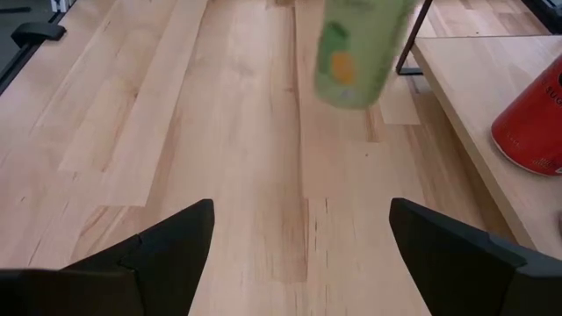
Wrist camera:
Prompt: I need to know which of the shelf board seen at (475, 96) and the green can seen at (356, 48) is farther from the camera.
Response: shelf board

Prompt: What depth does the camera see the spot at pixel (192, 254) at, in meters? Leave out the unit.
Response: 0.087

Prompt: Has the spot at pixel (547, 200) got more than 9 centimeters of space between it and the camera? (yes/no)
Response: yes

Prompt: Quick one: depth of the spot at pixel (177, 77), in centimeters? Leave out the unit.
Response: 33.9

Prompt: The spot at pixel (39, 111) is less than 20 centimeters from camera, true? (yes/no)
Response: no

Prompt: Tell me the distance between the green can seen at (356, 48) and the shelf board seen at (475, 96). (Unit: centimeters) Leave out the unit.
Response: 14.1

